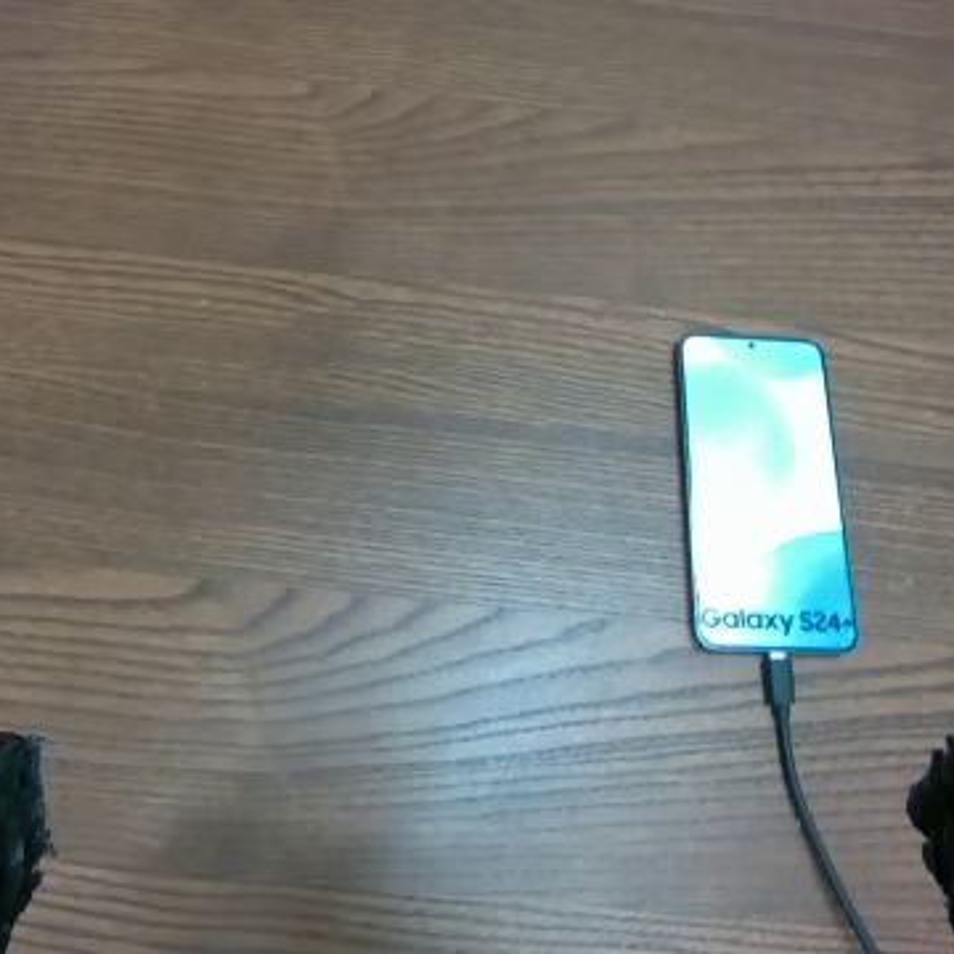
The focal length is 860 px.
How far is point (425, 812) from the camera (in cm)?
35.8
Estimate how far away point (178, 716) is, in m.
0.364
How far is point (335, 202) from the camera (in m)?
0.451
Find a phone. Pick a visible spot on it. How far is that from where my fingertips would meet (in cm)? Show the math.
Where the fingertips would meet: pixel (449, 783), depth: about 9.5 cm
Phone: pixel (764, 507), depth: about 40.6 cm
Ahead = object depth - fingertip depth = 40.6 - 9.5 = 31.1 cm
Right of the fingertips: about 14.5 cm
Down from the fingertips: about -2.0 cm
Straight-line distance = sqrt(ahead^2 + right^2 + down^2) = sqrt(31.1^2 + 14.5^2 + (-2.0)^2) = 34.4 cm
